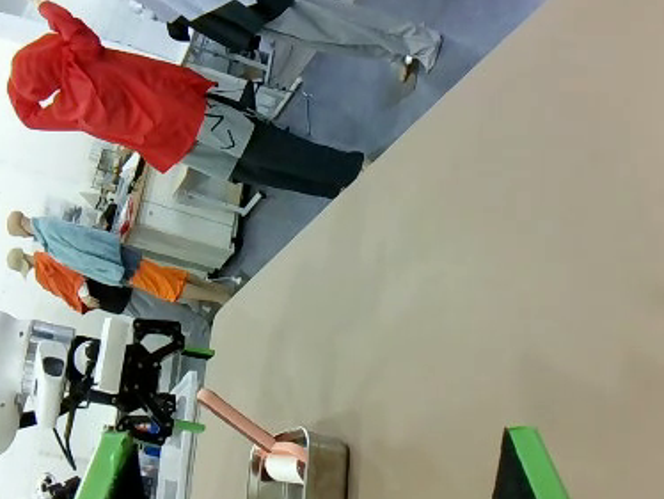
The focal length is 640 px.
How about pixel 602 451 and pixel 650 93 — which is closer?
pixel 602 451

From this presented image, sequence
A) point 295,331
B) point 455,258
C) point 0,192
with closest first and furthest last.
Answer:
point 455,258 < point 295,331 < point 0,192

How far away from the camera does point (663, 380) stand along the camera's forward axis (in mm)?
359

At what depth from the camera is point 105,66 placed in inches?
94.90

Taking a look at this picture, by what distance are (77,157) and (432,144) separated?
16.150 feet

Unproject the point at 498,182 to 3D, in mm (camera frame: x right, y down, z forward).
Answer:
(154, -63, 582)

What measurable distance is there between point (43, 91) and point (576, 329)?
2592mm

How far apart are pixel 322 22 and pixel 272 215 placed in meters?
1.52

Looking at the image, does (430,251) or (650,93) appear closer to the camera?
(650,93)

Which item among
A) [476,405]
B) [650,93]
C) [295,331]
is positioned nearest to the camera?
[650,93]

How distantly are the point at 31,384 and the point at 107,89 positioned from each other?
199.9 centimetres

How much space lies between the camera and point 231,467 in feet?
3.40

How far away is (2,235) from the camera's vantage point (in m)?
4.70

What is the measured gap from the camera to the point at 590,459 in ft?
1.29

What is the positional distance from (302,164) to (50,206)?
3.25m

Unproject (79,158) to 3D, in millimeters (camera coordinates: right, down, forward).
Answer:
(-2114, -770, 5075)

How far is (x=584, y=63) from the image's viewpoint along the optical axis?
19.88 inches

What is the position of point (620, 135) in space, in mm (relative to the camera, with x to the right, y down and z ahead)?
(217, -87, 447)

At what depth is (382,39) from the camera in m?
2.55

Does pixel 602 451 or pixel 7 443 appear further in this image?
pixel 7 443

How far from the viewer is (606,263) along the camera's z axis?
43.3 centimetres

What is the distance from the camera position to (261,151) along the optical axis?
2.58 meters

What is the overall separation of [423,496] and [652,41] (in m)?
0.43
